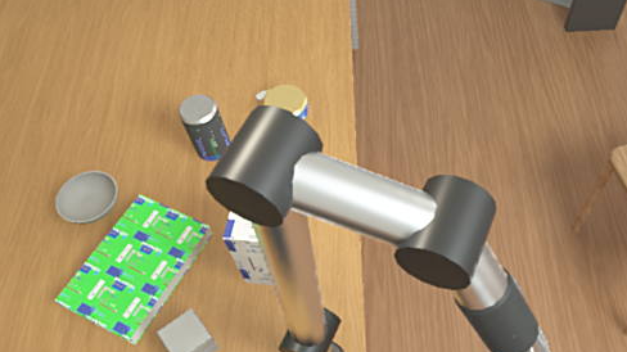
closest to cam between the can at (x=204, y=126) and the block at (x=188, y=341)?
A: the block
B: the can
Answer:
A
the depth at the bowl at (x=86, y=197)?
A: 66.2 centimeters
B: 113.8 centimeters
Answer:
B
Which one's nearer, pixel (x=188, y=116) or pixel (x=445, y=5)?
A: pixel (x=445, y=5)
B: pixel (x=188, y=116)
Answer:
B
From where this photo was taken, how far away is pixel (x=181, y=230)?
A: 179.8 centimeters
B: 61.9 centimeters
C: 36.3 centimeters
D: 105.5 centimeters
Answer:
D
Of pixel (x=93, y=158) and the book at (x=135, y=269), which one is farther from the camera?
A: pixel (x=93, y=158)
B: the book at (x=135, y=269)
Answer:
A
Give the depth of pixel (x=34, y=141) relative to the camera.
A: 224.6 centimeters
B: 66.8 centimeters
C: 122.5 centimeters
D: 36.4 centimeters
Answer:
C
Is pixel (x=109, y=58) or pixel (x=242, y=258) the nearer one?
A: pixel (x=242, y=258)
B: pixel (x=109, y=58)
Answer:
A
